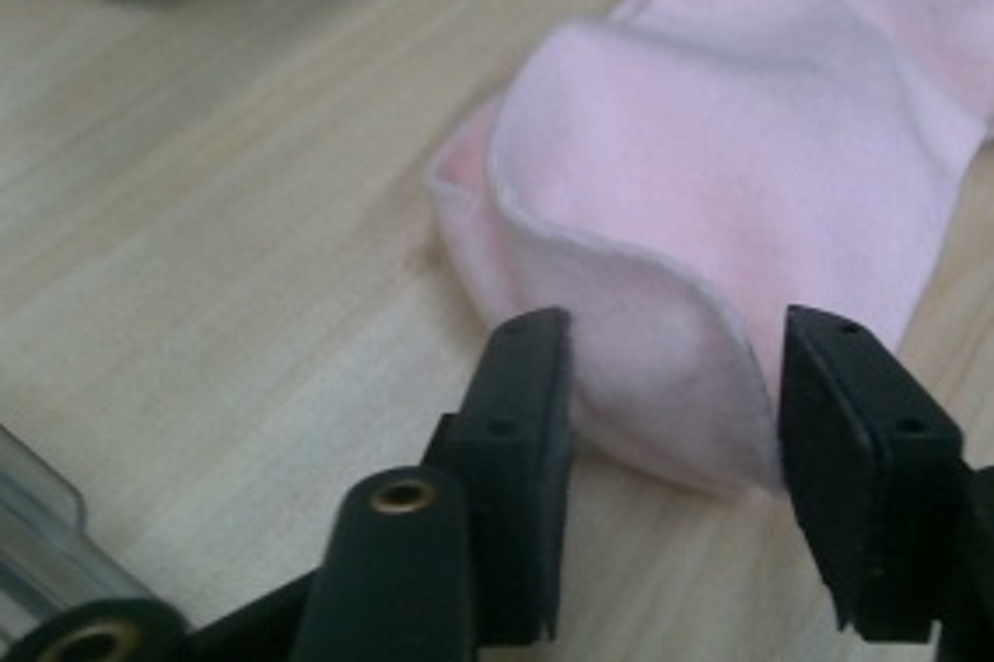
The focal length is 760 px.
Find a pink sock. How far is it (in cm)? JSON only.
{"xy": [701, 176], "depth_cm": 11.8}
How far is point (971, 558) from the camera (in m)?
0.064
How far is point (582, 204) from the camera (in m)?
0.110
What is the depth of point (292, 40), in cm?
14.9
